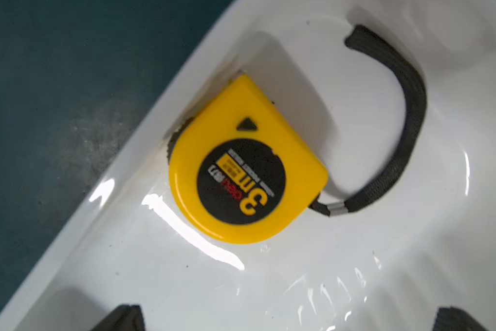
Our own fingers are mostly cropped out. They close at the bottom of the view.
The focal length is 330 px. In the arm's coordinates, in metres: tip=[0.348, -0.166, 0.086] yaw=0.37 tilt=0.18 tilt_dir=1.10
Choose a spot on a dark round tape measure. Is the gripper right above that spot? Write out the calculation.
Dark round tape measure: pixel (241, 176)
Spot straight below the gripper: (275, 229)
Offset right in the picture ≈ -0.013 m
Offset up in the picture ≈ 0.023 m
Picture right, in the arm's axes = (cos(yaw), sin(yaw)) = (cos(0.37), sin(0.37)) = (0.932, 0.362)
Picture up, in the arm's axes = (-sin(yaw), cos(yaw)) = (-0.362, 0.932)
Move = offset right × picture right + offset up × picture up = -0.013 × (0.932, 0.362) + 0.023 × (-0.362, 0.932) = (-0.020, 0.017) m
Target = tip + move = (0.348, -0.166) + (-0.020, 0.017) = (0.328, -0.149) m
Length of the move = √((-0.020)² + 0.017²) = 0.026 m
Lined up (within 0.02 m)? 0.026 ≥ 0.02, so no
